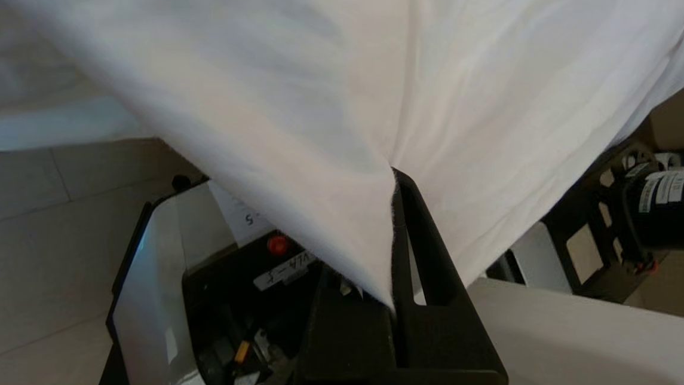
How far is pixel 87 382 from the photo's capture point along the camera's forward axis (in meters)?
0.630

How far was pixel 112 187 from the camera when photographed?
0.657 metres

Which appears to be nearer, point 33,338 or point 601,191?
point 601,191

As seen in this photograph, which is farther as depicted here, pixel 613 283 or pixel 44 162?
pixel 44 162

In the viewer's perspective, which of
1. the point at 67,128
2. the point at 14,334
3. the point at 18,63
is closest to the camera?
the point at 18,63

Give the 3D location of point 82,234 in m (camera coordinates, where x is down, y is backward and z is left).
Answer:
(0.070, -0.635, 0.428)

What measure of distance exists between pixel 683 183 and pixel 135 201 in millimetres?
759

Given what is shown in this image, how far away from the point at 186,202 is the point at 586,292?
481 millimetres

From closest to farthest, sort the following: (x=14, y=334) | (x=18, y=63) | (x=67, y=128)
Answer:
1. (x=18, y=63)
2. (x=67, y=128)
3. (x=14, y=334)

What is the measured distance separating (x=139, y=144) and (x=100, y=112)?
0.323m

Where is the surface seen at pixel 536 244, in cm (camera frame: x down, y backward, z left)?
(5.2, -38.0, -19.1)

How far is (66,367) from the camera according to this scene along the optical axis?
61.7cm

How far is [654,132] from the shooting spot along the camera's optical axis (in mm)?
1303

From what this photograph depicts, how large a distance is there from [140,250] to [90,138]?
0.156 metres

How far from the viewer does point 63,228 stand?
62.4 cm

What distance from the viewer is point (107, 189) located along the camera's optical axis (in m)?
0.654

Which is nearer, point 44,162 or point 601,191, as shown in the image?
point 601,191

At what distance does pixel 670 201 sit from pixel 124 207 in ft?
2.481

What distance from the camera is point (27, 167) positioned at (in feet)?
1.988

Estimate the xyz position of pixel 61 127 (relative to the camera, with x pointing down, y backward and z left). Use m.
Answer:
(-0.062, -0.371, 0.268)

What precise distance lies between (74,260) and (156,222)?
256mm

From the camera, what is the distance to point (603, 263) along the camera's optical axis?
0.431m

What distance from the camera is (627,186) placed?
0.420 meters
